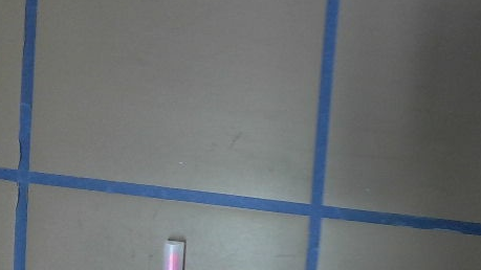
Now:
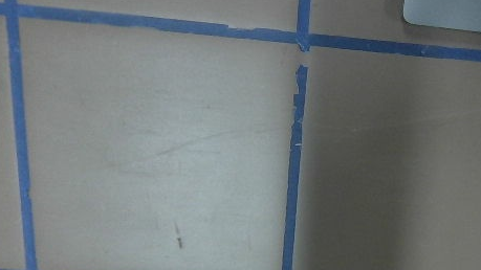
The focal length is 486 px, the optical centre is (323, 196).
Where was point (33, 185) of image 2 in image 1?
out of view
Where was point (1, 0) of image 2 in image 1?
[308, 202]
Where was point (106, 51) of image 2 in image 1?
[404, 252]
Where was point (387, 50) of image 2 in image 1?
out of view
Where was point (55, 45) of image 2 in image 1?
[354, 245]
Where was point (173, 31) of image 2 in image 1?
[475, 234]
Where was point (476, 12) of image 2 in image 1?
out of view
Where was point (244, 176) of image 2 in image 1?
out of view
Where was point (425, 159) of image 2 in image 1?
out of view
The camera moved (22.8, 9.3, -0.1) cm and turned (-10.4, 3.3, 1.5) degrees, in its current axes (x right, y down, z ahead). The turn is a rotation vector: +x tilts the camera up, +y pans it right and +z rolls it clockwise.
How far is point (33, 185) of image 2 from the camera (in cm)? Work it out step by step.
Match in image 1: out of view, so can't triangulate
Depth ≈ 43.9 cm
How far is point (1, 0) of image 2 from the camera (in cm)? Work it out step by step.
Match in image 1: (308, 202)
Lens distortion: small
Without the rotation = (308, 202) rotated by (10.4, -3.3, -1.5) degrees = (278, 114)
Disparity in x = 278 − 1 = 277 px
Pixels from centre = 278 − 323 = -45 px
Depth = (focal length × move right − pixels from centre × move ahead) / disparity = (486 × 22.8 − (-45) × (-0.1)) / 277 = (11080.8 − 4.5) / 277 = 11076.3 / 277 = 40.0 cm
